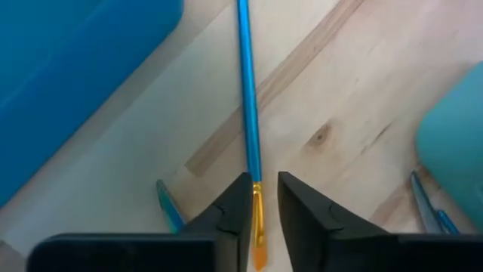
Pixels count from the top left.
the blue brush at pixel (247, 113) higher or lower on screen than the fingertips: higher
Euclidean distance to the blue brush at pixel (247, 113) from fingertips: 4 cm
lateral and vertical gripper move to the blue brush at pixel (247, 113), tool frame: 1 cm to the left, then 2 cm up
